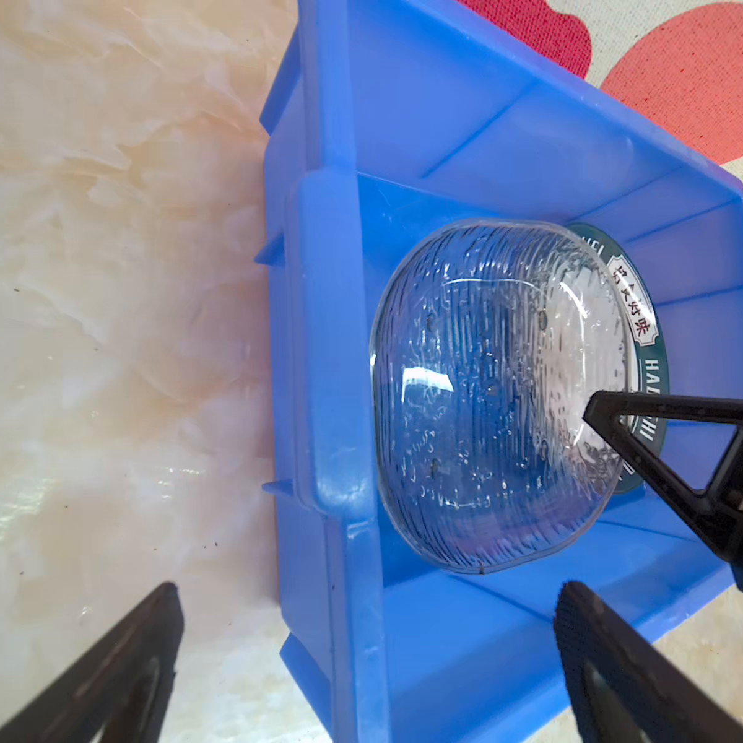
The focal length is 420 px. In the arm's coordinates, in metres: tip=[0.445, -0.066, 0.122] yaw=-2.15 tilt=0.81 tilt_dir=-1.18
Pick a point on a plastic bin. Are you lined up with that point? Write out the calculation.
Plastic bin: at (427, 125)
Where the gripper would land if it went straight down: (333, 582)
Error right in the picture ≈ 0.070 m
Error up in the picture ≈ 0.181 m
Picture right, in the arm's axes = (cos(yaw), sin(yaw)) = (cos(-2.15), sin(-2.15)) = (-0.547, -0.837)
Picture up, in the arm's axes = (-sin(yaw), cos(yaw)) = (0.837, -0.547)
Move = error right × picture right + error up × picture up = 0.070 × (-0.547, -0.837) + 0.181 × (0.837, -0.547) = (0.113, -0.158) m
Target = tip + move = (0.445, -0.066) + (0.113, -0.158) = (0.558, -0.224) m
Length of the move = √(0.113² + (-0.158)²) = 0.194 m
Lined up (within 0.02 m)? 0.194 ≥ 0.02, so no
